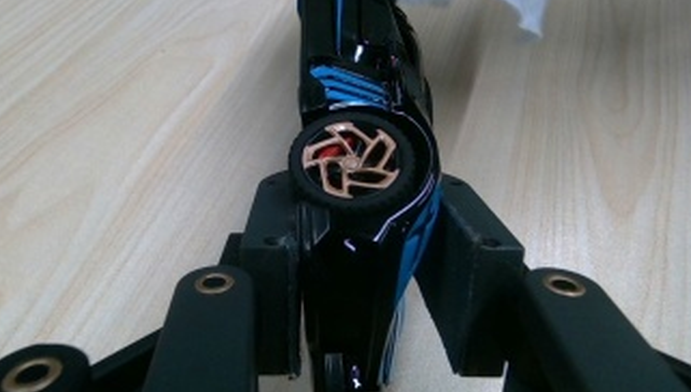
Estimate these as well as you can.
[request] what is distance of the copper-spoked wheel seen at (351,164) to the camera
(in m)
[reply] 0.068
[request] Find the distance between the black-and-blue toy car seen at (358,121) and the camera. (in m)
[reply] 0.072
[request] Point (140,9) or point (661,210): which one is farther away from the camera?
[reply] point (140,9)
